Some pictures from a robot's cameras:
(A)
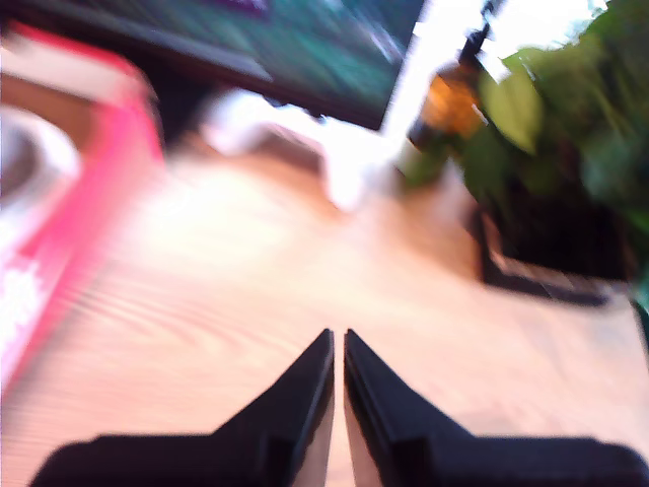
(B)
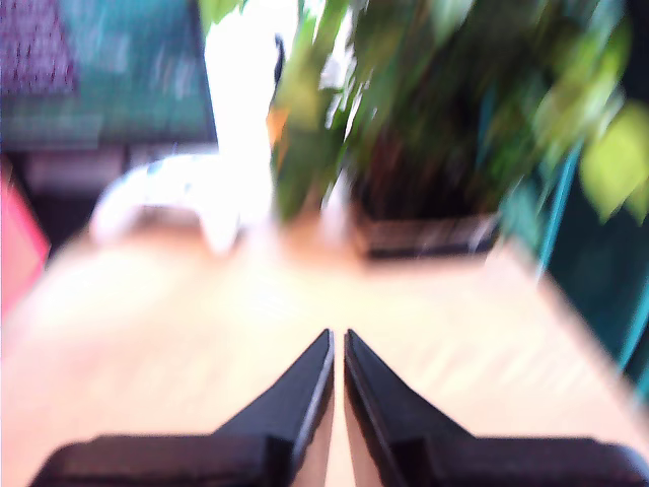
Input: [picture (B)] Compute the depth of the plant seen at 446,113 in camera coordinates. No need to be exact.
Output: 426 mm
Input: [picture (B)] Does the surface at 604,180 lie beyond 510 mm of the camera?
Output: nope
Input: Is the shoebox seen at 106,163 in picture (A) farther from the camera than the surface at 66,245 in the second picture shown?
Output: nope
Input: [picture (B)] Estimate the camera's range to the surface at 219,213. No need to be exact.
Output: 466 mm
